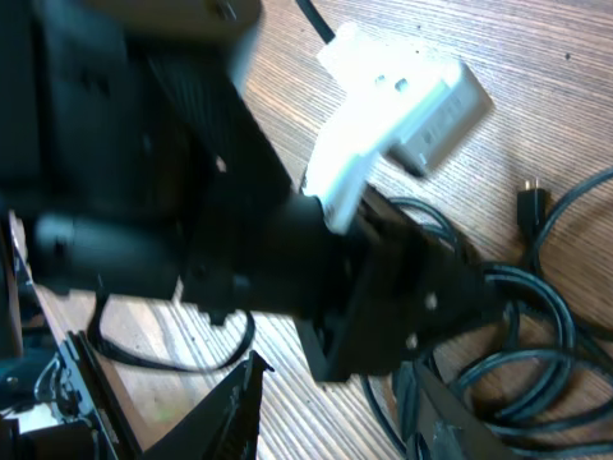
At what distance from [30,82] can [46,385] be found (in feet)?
1.688

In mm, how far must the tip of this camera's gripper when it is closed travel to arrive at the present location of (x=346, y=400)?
214

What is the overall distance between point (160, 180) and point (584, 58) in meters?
0.243

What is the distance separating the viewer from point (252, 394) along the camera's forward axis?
83 millimetres

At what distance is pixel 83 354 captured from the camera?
496 mm

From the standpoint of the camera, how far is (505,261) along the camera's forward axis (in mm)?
238

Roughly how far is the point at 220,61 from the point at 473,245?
200mm

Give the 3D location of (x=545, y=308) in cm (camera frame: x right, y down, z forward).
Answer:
(12.9, 4.2, 21.4)

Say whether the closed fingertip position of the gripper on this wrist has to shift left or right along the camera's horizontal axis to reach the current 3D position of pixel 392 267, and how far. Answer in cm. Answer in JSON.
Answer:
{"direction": "right", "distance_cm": 2.5}

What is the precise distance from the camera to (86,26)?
0.301ft

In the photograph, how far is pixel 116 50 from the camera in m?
0.095

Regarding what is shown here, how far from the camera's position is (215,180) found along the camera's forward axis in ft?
0.477

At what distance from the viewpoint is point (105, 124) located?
106 millimetres

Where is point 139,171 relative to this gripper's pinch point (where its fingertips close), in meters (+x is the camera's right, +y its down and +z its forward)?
(-0.051, -0.050, 0.021)

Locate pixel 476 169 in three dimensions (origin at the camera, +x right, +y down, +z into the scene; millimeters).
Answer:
(109, -39, 256)

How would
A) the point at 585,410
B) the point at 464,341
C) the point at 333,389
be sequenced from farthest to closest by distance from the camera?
the point at 333,389
the point at 464,341
the point at 585,410

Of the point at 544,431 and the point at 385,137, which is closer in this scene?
the point at 385,137

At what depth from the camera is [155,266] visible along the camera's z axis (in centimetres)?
14.6

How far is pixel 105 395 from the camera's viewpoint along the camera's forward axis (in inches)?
18.15

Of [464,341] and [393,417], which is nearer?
[464,341]

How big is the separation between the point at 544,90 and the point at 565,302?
126 mm

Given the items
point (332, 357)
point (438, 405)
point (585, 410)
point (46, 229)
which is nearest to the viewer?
point (438, 405)

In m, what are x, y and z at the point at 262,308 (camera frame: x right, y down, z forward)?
(-0.017, 0.031, 0.167)

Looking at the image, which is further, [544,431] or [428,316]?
[544,431]

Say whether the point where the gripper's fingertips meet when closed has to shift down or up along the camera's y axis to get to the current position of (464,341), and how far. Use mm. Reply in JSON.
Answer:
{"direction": "down", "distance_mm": 33}

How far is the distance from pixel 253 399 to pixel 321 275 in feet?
0.273

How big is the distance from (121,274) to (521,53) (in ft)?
0.839
